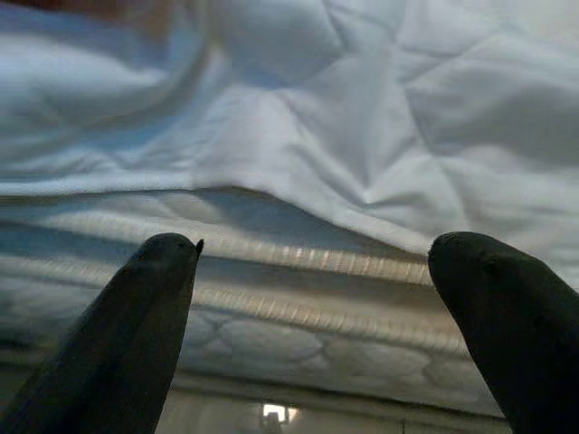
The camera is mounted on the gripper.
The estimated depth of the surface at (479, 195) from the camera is 15.1 cm.
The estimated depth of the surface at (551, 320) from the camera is 6.1 cm.
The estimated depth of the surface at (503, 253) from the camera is 7.6 cm.
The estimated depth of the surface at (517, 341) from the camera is 6.8 cm.
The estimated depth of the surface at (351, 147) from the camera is 15.5 cm.
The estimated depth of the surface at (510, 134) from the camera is 15.1 cm.
